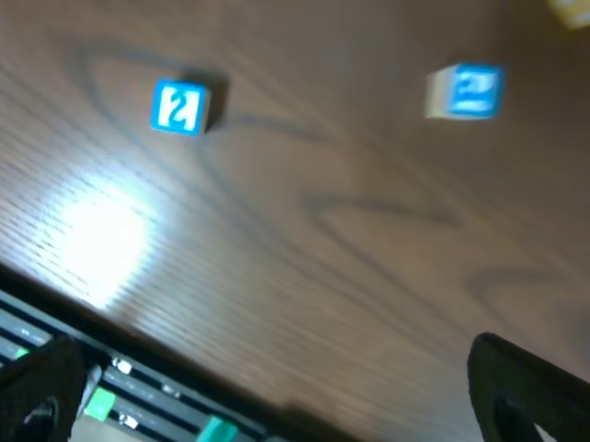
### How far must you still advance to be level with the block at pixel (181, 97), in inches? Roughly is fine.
I'd say 7 in.

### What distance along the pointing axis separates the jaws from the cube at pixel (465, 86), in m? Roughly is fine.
0.18 m ahead.

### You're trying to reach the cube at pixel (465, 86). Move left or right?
Looks like right.

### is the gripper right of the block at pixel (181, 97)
Yep

